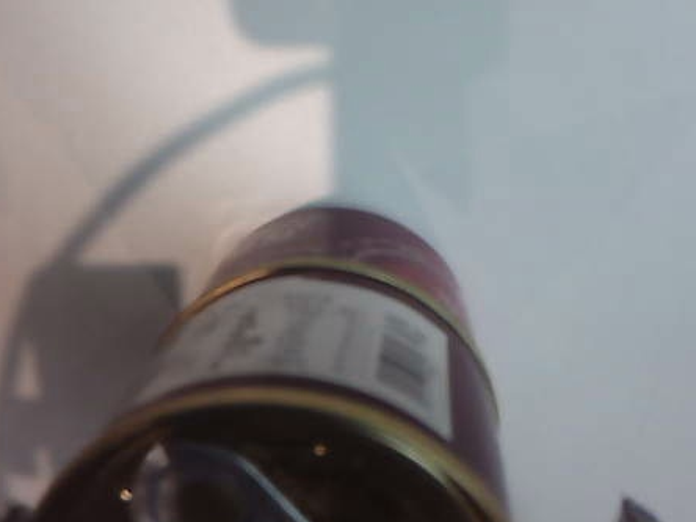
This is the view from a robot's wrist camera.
Calculate the distance from the surface at <287, 14> to the surface at <229, 464>. In centimeters, please.
8.2
How far is the surface at <229, 464> from me, looking through this camera (centimeters)?
7.6
What's the camera's distance to the surface at <199, 350> (centimeters)?
8.7
What's the straight distance from the surface at <618, 204> over to the surface at <670, 372> (centimeters)?
3.8
Tell me how far it is between the surface at <690, 55> and the surface at <199, 350>. In centimeters, please.
9.9
From where this photo was taken, how far away is the surface at <690, 55> (centimeters)?
12.4
How far off is the surface at <670, 372> from whoever took this picture (centimeters)?
14.5
